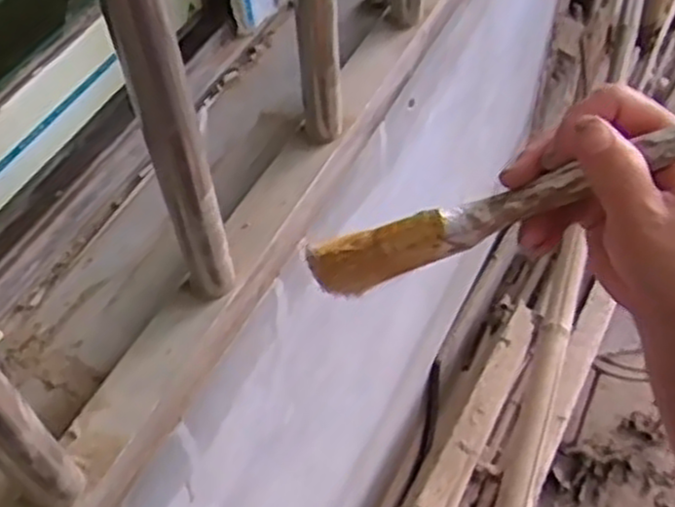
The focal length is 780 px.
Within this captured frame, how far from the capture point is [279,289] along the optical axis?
450 millimetres

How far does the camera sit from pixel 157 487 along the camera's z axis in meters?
0.397

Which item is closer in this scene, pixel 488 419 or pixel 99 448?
pixel 99 448

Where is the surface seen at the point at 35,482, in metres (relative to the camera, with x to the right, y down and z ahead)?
(-0.117, 0.088, 0.306)

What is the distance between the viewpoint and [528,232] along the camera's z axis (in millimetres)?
348

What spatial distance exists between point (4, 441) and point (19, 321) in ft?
0.505

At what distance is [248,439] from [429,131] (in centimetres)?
29.0

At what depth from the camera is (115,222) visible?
457mm

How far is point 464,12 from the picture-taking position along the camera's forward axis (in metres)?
0.607

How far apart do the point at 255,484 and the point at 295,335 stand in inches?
5.27

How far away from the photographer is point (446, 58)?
1.985 feet

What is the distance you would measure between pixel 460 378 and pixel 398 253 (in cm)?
101.7

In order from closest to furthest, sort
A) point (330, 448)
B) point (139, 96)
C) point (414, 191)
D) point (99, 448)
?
point (139, 96)
point (99, 448)
point (414, 191)
point (330, 448)

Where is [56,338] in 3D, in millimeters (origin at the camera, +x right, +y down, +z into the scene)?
(-150, 45, 421)

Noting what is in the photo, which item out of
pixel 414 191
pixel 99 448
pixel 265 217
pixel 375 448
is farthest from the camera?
pixel 375 448

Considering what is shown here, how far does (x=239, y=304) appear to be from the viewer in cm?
40.8

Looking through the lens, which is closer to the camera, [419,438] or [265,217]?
[265,217]

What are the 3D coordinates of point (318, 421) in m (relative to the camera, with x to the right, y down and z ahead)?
(-0.016, 0.144, 0.669)

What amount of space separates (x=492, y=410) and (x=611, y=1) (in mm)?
1008

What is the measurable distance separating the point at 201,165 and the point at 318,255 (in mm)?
72

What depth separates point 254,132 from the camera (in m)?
0.513

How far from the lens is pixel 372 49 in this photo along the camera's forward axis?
1.705ft

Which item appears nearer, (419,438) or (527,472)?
(527,472)
